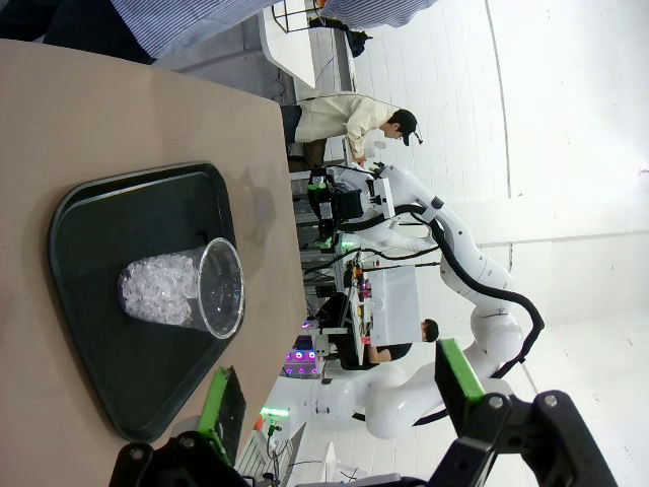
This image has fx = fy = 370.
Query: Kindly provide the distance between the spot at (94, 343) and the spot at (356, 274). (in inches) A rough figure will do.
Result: Estimated: 102 in.
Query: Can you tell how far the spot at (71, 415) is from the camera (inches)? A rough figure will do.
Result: Estimated at 9 in.
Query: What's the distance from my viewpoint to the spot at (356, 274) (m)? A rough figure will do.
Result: About 2.85 m.
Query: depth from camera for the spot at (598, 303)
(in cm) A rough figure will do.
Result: 363 cm.
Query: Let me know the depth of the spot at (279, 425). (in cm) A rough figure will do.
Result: 86 cm.
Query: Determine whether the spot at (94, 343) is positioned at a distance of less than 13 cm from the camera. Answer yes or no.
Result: no
